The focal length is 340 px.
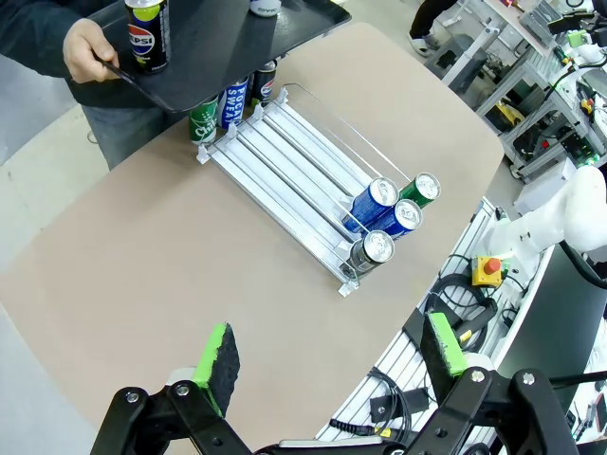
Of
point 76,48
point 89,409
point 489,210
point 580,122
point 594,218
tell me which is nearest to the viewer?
point 76,48

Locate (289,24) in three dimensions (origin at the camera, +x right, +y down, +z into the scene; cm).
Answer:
(-2.3, -36.1, 52.1)

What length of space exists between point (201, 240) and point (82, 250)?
0.219 m

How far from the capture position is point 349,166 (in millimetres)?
701

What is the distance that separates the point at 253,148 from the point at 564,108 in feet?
6.115

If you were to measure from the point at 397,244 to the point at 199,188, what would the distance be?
40.2cm

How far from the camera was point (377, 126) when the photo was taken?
768 mm

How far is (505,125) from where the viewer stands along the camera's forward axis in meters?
2.136

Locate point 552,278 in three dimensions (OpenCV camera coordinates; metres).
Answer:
(0.803, 0.148, 0.895)

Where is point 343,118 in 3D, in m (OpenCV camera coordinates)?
(0.093, -0.260, 0.750)

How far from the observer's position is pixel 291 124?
2.296ft

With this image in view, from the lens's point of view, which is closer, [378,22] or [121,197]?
[121,197]

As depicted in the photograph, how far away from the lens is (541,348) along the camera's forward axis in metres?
0.796

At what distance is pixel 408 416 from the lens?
0.679 meters

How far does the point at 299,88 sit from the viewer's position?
29.35 inches

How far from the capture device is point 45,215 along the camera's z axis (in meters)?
1.287

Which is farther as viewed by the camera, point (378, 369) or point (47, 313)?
point (378, 369)

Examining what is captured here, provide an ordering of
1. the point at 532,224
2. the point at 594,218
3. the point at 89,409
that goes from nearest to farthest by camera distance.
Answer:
the point at 89,409
the point at 594,218
the point at 532,224

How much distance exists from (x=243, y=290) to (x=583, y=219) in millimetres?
725

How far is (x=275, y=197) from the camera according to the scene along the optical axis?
633mm

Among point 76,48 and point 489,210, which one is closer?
point 76,48

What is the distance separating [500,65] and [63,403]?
390.8 cm

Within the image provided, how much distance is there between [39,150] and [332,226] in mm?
1642
